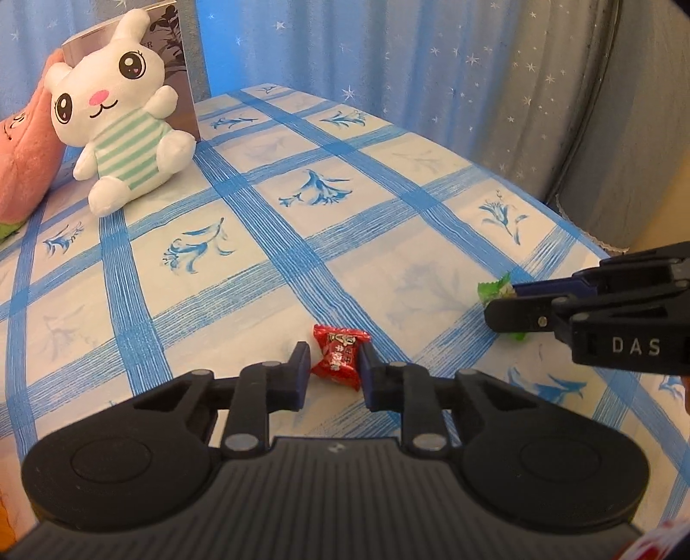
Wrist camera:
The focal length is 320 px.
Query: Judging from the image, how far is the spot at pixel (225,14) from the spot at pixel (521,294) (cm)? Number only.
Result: 61.3
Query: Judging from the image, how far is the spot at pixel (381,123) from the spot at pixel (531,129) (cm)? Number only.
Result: 80.0
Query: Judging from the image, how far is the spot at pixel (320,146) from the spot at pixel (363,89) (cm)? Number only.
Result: 37.0
